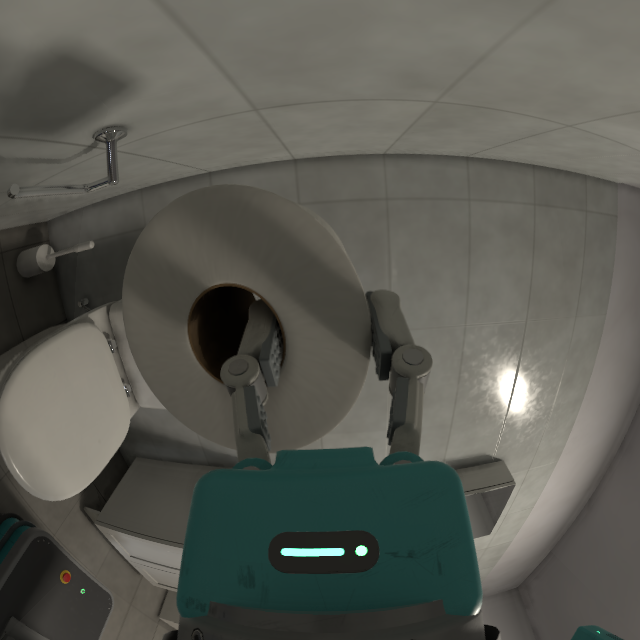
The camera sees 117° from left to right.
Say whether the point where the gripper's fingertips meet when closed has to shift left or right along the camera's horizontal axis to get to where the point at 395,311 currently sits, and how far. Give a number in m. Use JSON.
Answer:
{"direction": "right", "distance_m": 0.025}

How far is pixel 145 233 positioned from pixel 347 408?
102 millimetres

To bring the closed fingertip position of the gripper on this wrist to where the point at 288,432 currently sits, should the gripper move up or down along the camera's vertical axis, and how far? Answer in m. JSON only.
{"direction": "down", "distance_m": 0.045}

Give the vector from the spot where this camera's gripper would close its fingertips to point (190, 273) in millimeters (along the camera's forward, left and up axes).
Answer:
(-17, 48, 18)

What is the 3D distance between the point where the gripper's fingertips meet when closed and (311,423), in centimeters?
4.0

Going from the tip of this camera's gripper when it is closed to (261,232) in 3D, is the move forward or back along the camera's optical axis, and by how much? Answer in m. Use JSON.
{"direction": "back", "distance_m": 0.022}

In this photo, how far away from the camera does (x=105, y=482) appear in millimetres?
1063

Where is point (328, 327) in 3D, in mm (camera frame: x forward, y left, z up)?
(108, -3, -3)

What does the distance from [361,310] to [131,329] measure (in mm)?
91

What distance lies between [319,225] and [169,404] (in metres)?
0.097

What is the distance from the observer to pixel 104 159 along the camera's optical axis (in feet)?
1.340

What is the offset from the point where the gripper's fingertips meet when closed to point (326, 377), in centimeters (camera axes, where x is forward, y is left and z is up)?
(-0.6, 0.0, -1.9)

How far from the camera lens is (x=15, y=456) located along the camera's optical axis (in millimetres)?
362

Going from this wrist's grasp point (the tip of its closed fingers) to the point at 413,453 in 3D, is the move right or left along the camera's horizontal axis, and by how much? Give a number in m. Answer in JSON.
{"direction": "right", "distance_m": 0.021}

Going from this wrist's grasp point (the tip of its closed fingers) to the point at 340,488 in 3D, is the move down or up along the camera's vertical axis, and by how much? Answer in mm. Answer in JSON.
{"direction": "down", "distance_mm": 30}

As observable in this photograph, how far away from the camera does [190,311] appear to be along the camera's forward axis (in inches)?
4.28

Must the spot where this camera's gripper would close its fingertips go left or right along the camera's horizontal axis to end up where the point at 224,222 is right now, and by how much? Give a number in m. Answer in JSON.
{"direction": "left", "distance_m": 0.034}

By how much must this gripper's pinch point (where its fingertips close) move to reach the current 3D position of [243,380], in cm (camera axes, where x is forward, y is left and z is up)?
(-2.9, 2.5, -1.6)

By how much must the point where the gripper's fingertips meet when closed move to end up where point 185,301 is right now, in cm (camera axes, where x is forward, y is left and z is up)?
(-1.3, 5.1, 0.9)

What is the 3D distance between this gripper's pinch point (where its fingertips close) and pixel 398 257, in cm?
80.6
